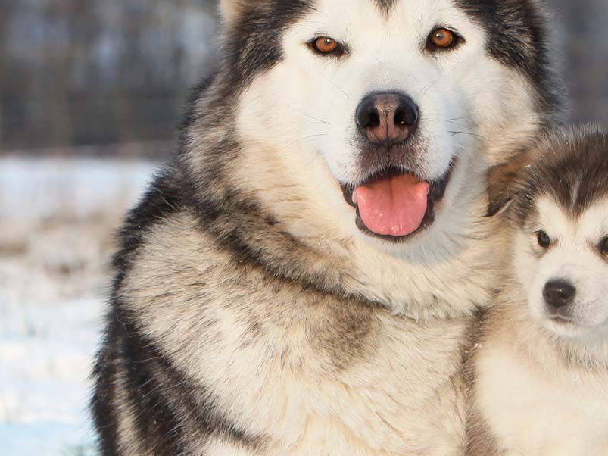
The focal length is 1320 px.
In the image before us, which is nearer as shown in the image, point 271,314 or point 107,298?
point 271,314

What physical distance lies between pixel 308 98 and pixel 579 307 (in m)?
0.90

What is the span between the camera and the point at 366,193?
11.1ft

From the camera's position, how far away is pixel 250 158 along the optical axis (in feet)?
11.8

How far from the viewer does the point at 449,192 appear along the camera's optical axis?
347 cm

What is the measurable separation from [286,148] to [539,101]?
0.77 meters

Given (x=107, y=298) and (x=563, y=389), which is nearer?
(x=563, y=389)

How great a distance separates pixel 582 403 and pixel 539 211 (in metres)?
0.59

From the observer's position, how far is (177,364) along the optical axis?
11.3 ft

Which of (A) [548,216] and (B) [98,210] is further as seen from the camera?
(B) [98,210]

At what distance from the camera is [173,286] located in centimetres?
356

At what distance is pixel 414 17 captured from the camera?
3509mm

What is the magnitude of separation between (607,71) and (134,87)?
1131 centimetres

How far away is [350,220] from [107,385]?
3.09ft

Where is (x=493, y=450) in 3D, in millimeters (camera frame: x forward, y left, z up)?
(3225, -465, -546)

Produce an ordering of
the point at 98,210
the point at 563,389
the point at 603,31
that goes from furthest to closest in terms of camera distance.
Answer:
1. the point at 603,31
2. the point at 98,210
3. the point at 563,389

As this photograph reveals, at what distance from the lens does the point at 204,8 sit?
13989 mm

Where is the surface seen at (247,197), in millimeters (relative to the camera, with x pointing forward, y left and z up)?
(3563, 149, 83)

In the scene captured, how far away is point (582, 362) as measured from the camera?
3.30m

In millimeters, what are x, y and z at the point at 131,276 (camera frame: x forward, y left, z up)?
(3709, 476, -135)

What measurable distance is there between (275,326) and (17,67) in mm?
30986

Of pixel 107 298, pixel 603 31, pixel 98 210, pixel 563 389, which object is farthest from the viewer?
pixel 603 31

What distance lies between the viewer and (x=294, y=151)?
11.5ft
